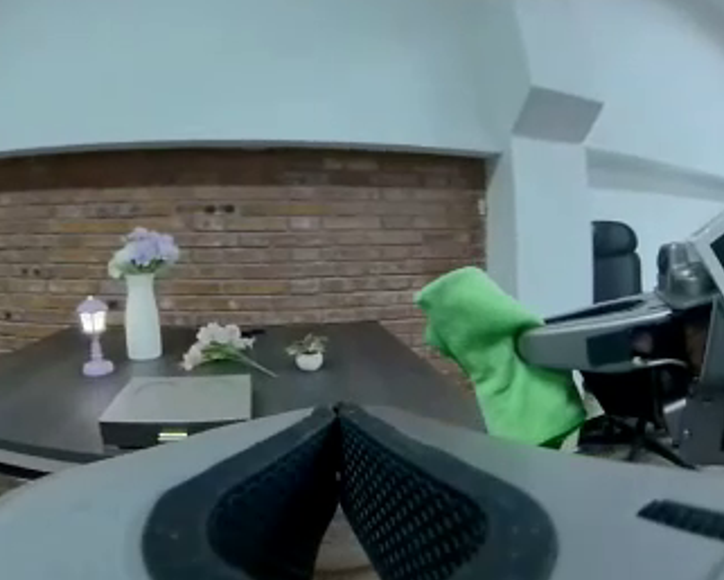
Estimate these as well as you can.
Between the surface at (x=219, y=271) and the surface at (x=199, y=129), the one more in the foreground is the surface at (x=199, y=129).
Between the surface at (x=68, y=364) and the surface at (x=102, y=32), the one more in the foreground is the surface at (x=68, y=364).
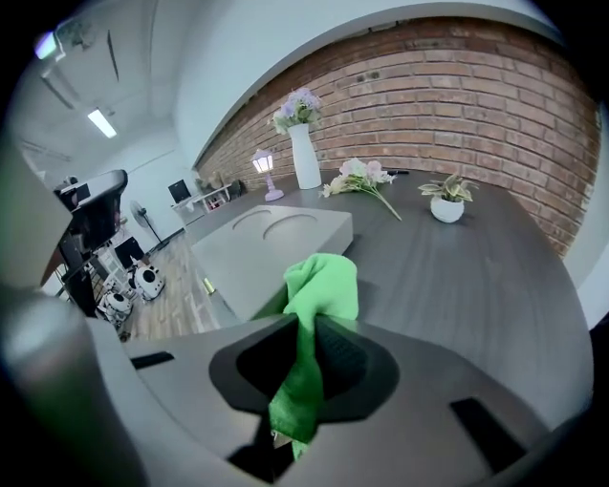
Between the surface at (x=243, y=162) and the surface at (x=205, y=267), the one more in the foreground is the surface at (x=205, y=267).
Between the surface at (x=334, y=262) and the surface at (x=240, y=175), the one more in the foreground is the surface at (x=334, y=262).
